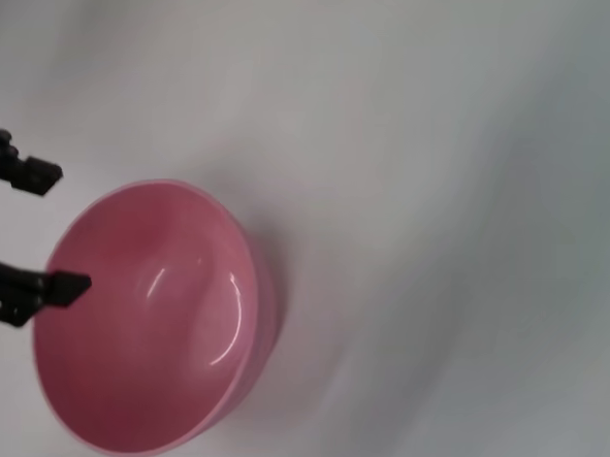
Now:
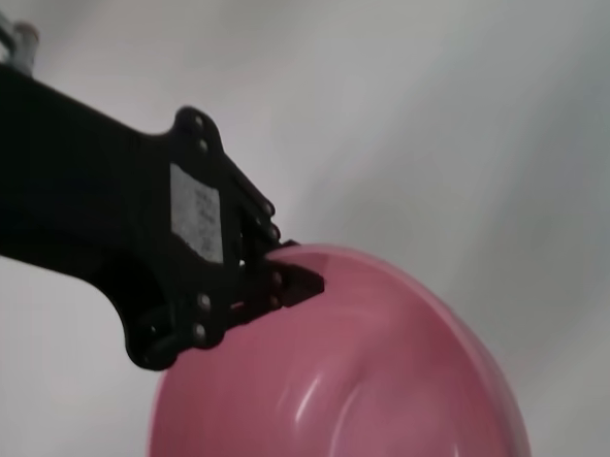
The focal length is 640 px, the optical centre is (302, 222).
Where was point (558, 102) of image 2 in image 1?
[370, 51]
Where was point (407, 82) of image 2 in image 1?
[234, 47]
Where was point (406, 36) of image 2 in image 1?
[231, 4]
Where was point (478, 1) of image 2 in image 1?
out of view
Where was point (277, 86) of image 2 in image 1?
[116, 66]
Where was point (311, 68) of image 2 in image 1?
[147, 45]
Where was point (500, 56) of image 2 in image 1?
[316, 12]
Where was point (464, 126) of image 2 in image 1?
[288, 84]
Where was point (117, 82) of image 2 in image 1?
out of view
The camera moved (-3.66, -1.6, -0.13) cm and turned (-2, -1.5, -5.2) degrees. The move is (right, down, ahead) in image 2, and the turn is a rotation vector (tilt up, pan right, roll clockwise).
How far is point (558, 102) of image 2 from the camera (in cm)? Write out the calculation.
Match in image 1: (370, 51)
Lens distortion: small
With the camera's turn undone = (370, 51) rotated by (2, 1.5, 5.2) degrees = (404, 34)
Shift in x = 404 - 558 = -154 px
Pixels from centre = 404 - 302 = 102 px
Depth = (focal length * move right - pixels from centre * move ahead) / shift = (640 * (-3.66) - 102 * (-0.13)) / (-154) = (-2342.4 - (-13.26)) / (-154) = -2329.14 / (-154) = 15.1 cm
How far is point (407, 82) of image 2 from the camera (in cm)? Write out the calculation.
Match in image 1: (234, 47)
Lens distortion: small
With the camera's turn undone = (234, 47) rotated by (2, 1.5, 5.2) degrees = (268, 18)
Shift in x = 268 - 407 = -139 px
Pixels from centre = 268 - 302 = -34 px
Depth = (focal length * move right - pixels from centre * move ahead) / shift = (640 * (-3.66) - (-34) * (-0.13)) / (-139) = (-2342.4 - 4.42) / (-139) = -2346.82 / (-139) = 16.9 cm
